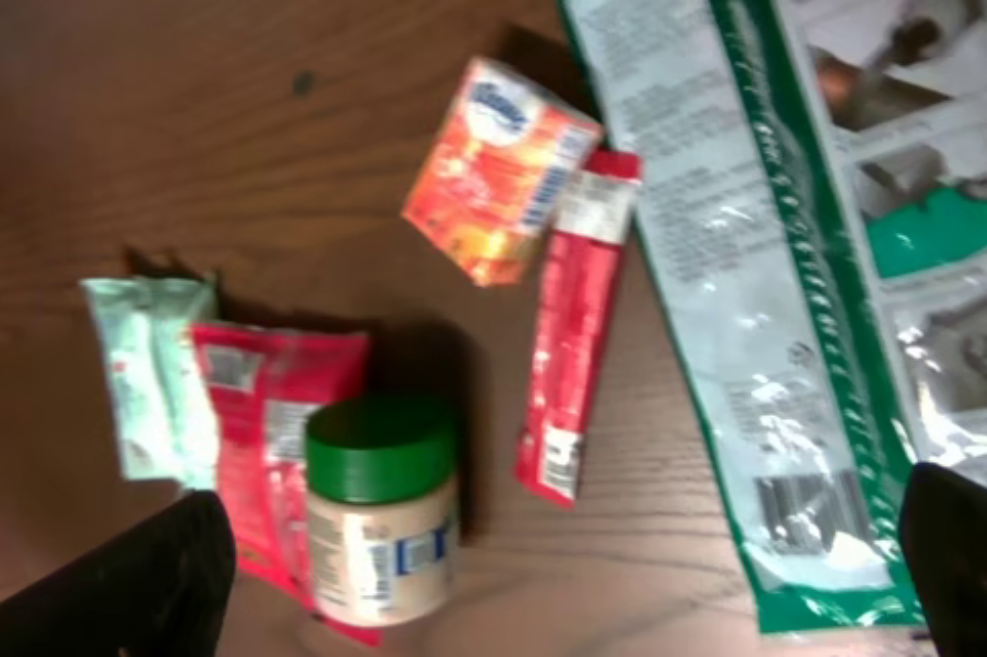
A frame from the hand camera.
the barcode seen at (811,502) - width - 3 centimeters
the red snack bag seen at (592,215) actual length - 15 centimeters
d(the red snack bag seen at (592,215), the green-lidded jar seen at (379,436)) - 13 centimeters
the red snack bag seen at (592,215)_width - 3 centimeters
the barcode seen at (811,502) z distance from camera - 24 centimeters
